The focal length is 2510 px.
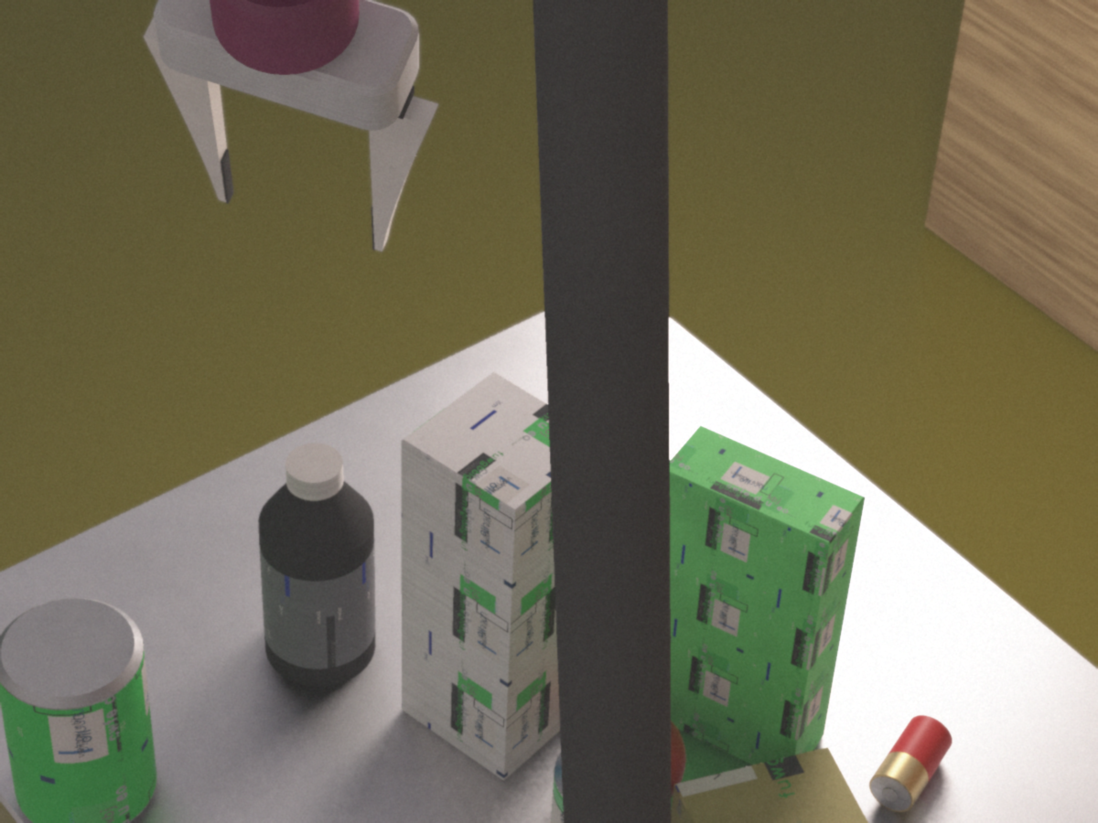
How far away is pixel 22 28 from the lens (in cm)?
315.9

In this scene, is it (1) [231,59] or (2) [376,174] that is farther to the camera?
(2) [376,174]

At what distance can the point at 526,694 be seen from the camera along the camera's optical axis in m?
1.31

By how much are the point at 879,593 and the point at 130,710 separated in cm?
44.9

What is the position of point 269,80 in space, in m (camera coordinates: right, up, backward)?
(-0.110, 0.130, -0.987)

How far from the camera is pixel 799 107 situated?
10.170ft

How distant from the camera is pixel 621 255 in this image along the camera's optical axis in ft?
2.60

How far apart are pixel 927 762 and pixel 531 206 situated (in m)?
1.67

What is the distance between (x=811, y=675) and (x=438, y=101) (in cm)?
188.2

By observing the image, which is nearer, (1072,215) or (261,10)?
(261,10)

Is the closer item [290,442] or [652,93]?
[652,93]

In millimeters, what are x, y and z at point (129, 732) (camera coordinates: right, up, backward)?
(-211, -162, -1262)

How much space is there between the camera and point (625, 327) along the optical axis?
810mm

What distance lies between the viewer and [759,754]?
1.34 metres

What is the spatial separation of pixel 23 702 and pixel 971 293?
5.905 feet

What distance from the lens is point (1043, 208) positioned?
9.027 ft

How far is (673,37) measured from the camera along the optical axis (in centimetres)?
320.1
